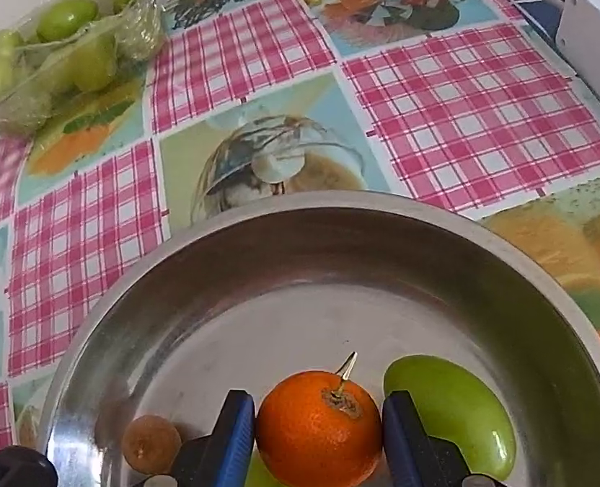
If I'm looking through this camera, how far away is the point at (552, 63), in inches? About 8.8 in.
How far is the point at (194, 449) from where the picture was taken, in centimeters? Roughly 9.0 cm.
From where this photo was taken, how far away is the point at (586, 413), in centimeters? 12.1 cm or so.
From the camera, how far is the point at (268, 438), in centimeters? 11.2 cm or so.
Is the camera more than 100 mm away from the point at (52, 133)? yes
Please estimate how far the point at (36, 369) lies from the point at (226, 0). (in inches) The distance is about 12.5 in.
